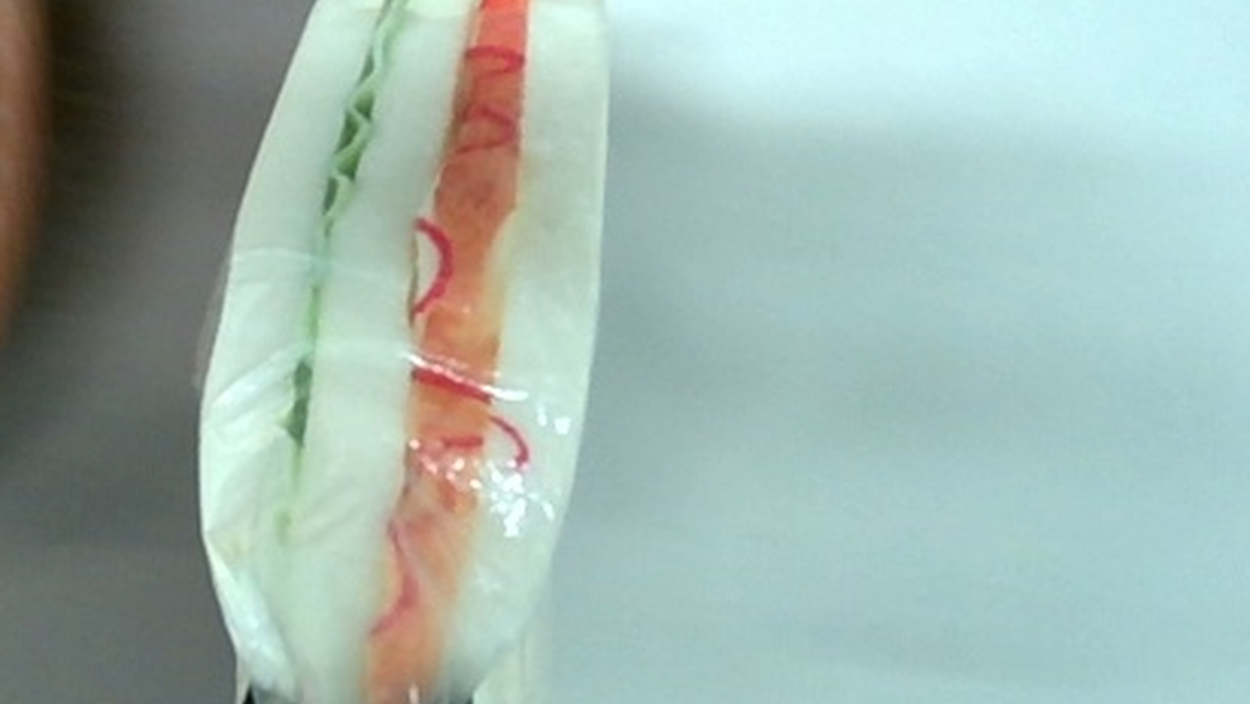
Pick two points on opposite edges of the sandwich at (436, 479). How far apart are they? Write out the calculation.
Real size ~ 4.2 cm
Edge pixels: (199, 456), (567, 493)
Size in the image = sqrt((567 - 199)**2 + (493 - 456)**2) = 370 px
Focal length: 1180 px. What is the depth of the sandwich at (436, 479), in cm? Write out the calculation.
Distance from the camera = focal length * real size / size in the image = 1180 * 4.2 / 370 = 13.4 cm
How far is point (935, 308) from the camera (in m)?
0.290
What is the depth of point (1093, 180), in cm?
27.6
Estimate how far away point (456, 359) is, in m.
0.134
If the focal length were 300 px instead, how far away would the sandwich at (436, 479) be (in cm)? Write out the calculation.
Distance from the camera = focal length * real size / size in the image = 300 * 4.2 / 370 = 3.4 cm
